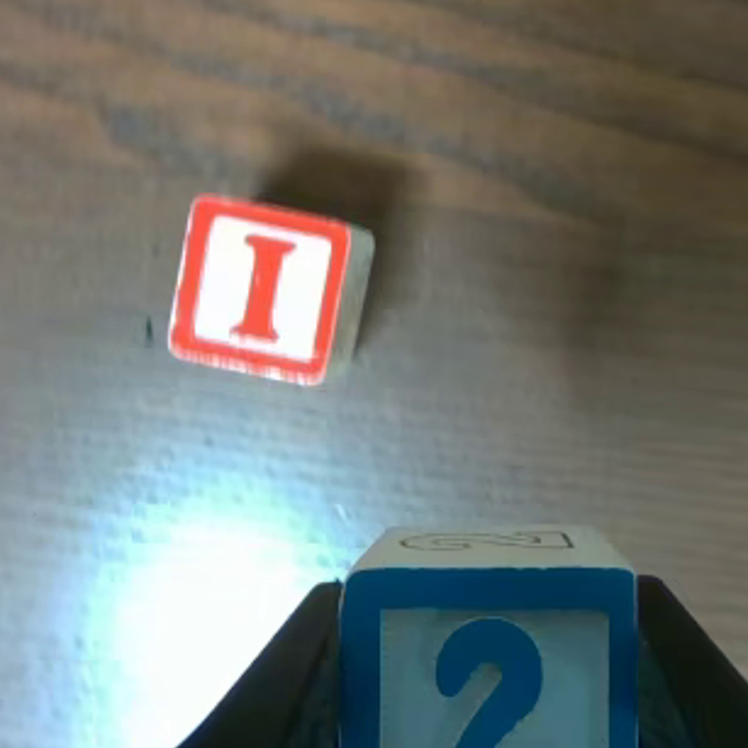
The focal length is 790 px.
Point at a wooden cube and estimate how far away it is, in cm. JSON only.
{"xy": [274, 269], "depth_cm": 14.4}
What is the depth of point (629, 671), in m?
0.079
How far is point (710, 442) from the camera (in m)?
0.177
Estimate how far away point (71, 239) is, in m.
0.175
